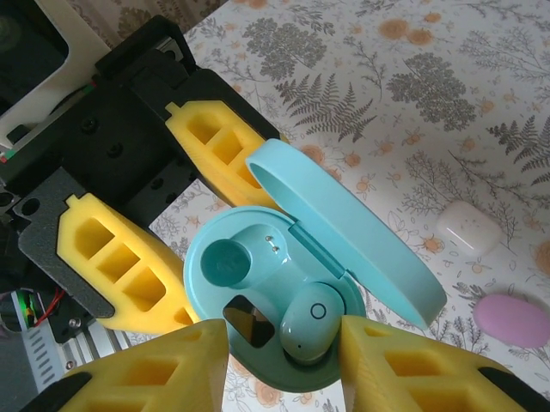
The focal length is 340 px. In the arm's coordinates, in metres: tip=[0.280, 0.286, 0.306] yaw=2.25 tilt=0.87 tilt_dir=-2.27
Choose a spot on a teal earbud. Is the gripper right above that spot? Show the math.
Teal earbud: at (309, 322)
Going straight down, the gripper lands at: (281, 333)
Offset right in the image ≈ 0.008 m
Offset up in the image ≈ 0.002 m
Image right, in the arm's axes = (cos(yaw), sin(yaw)) = (cos(2.25), sin(2.25)) = (-0.628, 0.778)
Image up, in the arm's axes = (-sin(yaw), cos(yaw)) = (-0.778, -0.628)
Move = offset right · image right + offset up · image up = 0.008 · (-0.628, 0.778) + 0.002 · (-0.778, -0.628) = (-0.007, 0.005) m
New position = tip + move = (0.280, 0.286) + (-0.007, 0.005) = (0.273, 0.291) m
Length of the move = √((-0.007)² + 0.005²) = 0.009 m
Lined up (within 0.02 m)? 0.009 < 0.02, so yes
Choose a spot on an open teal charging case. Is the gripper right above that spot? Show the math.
Open teal charging case: at (259, 245)
Going straight down, the gripper lands at: (281, 333)
Offset right in the image ≈ -0.007 m
Offset up in the image ≈ 0.026 m
Image right, in the arm's axes = (cos(yaw), sin(yaw)) = (cos(2.25), sin(2.25)) = (-0.628, 0.778)
Image up, in the arm's axes = (-sin(yaw), cos(yaw)) = (-0.778, -0.628)
Move = offset right · image right + offset up · image up = -0.007 · (-0.628, 0.778) + 0.026 · (-0.778, -0.628) = (-0.016, -0.022) m
New position = tip + move = (0.280, 0.286) + (-0.016, -0.022) = (0.264, 0.264) m
Length of the move = √((-0.016)² + (-0.022)²) = 0.027 m
Lined up (within 0.02 m)? 0.027 ≥ 0.02, so no
